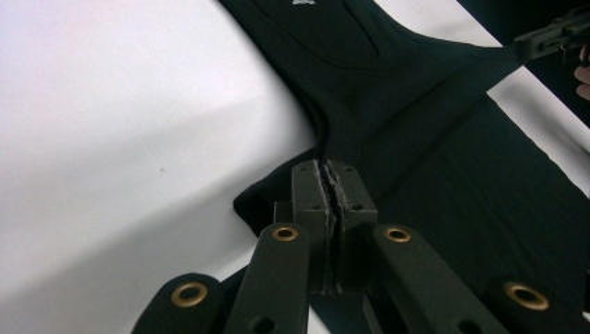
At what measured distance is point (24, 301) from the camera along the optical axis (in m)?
0.104

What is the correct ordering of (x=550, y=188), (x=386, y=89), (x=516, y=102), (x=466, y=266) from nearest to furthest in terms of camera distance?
(x=466, y=266), (x=386, y=89), (x=550, y=188), (x=516, y=102)

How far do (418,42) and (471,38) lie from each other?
0.183 meters

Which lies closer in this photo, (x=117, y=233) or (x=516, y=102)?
(x=117, y=233)

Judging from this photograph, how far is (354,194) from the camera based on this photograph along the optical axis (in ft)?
0.284

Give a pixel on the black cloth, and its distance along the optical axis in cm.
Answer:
(419, 139), 25.1 cm

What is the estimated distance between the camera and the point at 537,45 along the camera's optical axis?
329 mm

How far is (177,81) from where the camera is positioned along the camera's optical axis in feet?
0.585

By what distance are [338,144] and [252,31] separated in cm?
11.0

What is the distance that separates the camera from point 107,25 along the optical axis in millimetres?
176

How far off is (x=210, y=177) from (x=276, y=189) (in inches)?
1.37

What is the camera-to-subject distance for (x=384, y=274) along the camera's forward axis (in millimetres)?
65

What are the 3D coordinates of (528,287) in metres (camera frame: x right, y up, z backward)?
(0.044, -0.022, -0.056)

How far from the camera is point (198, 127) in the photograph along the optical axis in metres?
0.169

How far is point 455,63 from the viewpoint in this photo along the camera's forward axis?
1.080ft

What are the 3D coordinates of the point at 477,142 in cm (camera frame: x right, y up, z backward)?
(18.3, 2.5, -30.1)

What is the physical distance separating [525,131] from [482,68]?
0.355 ft
